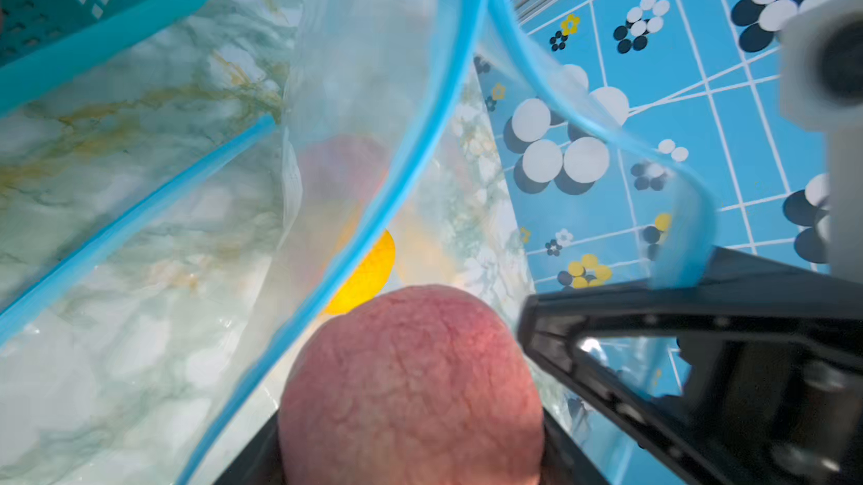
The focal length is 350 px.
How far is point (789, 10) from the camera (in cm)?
45.5
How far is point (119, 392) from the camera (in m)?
0.224
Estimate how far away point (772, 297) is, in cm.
9.0
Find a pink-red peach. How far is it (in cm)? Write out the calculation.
Location: (411, 418)
Edge pixels: (278, 420), (543, 420)
Size in the image = 543 - 278 = 265 px
Real size ≈ 6.2 cm
Distance = focal length · real size / size in the image = 350 · 6.2 / 265 = 8.2 cm
